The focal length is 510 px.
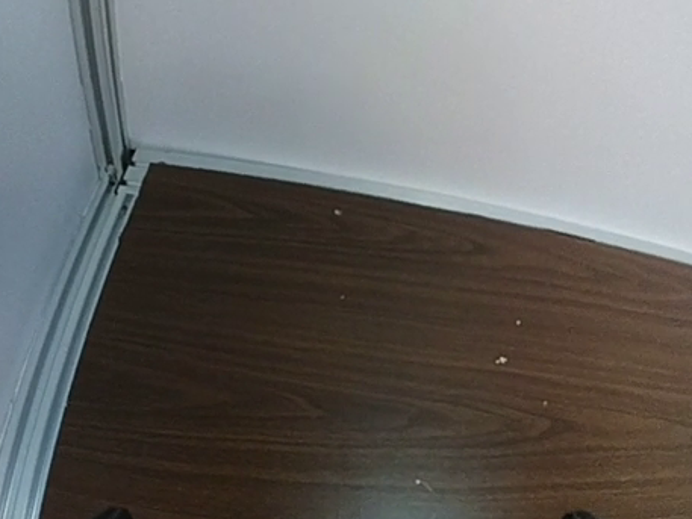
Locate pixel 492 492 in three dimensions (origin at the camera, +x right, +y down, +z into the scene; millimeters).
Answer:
(117, 183, 364)

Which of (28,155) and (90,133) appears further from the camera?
(90,133)

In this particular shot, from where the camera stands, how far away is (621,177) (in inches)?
20.89

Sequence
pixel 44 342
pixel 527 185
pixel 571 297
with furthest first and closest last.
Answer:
pixel 527 185
pixel 571 297
pixel 44 342

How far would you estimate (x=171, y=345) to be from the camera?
1.276 feet

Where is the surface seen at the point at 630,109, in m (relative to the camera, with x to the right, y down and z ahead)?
(0.294, -0.157, 0.458)

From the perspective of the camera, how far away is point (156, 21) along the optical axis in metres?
0.41

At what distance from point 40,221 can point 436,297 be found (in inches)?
14.40

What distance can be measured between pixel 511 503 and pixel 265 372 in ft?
0.73

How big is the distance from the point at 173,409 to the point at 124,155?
311mm

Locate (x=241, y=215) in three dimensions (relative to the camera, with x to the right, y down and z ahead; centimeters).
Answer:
(-10.0, -4.2, 48.3)

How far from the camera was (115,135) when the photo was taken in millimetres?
499

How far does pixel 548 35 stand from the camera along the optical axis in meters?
0.41

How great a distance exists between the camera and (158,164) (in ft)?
1.65

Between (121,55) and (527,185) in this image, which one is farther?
(527,185)

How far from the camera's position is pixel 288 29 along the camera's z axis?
16.57 inches

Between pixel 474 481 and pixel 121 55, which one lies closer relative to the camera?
pixel 474 481

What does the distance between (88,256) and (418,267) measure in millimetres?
316

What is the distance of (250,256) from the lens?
1.494 ft

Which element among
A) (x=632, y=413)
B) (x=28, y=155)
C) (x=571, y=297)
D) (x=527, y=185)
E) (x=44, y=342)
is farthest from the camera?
(x=527, y=185)

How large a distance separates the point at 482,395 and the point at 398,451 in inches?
3.65

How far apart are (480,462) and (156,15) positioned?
0.48m

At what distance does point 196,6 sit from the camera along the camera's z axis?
402mm
